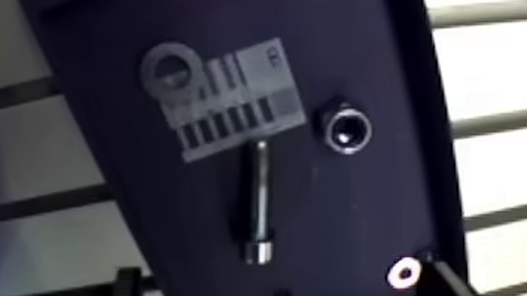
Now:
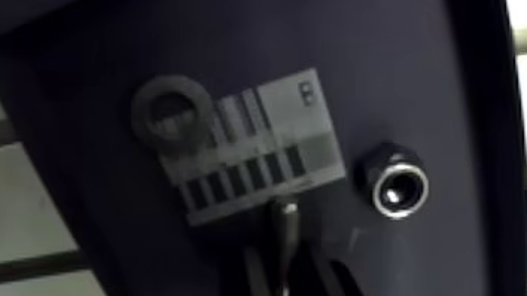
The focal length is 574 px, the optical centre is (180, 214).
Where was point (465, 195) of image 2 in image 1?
[405, 139]
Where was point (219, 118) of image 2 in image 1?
[207, 76]
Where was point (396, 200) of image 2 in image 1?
[346, 139]
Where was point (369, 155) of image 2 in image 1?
[324, 105]
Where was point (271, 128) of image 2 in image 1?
[247, 84]
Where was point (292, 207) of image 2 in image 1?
[263, 144]
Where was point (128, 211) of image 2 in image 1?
[137, 150]
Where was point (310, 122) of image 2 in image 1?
[276, 79]
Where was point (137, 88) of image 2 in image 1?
[145, 53]
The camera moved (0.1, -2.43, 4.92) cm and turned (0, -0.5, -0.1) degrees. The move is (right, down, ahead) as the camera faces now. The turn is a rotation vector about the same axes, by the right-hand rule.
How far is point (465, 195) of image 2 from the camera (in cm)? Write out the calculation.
Same point in image 1: (405, 139)
Lens distortion: too large to triangulate
Estimated depth ~ 17.0 cm
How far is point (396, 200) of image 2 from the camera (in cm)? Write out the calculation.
Same point in image 1: (346, 139)
Lens distortion: too large to triangulate
Estimated depth ~ 16.1 cm
